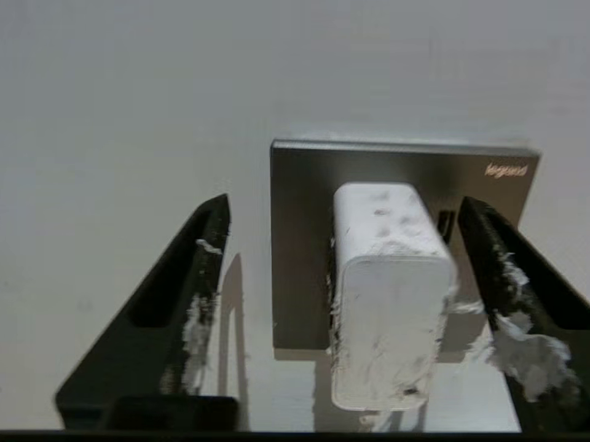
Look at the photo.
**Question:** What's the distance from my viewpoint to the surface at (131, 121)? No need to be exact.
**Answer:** 6 inches

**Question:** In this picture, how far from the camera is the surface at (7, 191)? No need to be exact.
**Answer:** 6 inches

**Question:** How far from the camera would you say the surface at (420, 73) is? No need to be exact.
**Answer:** 5 inches

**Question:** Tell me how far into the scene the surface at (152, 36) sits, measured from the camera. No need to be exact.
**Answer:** 5 inches

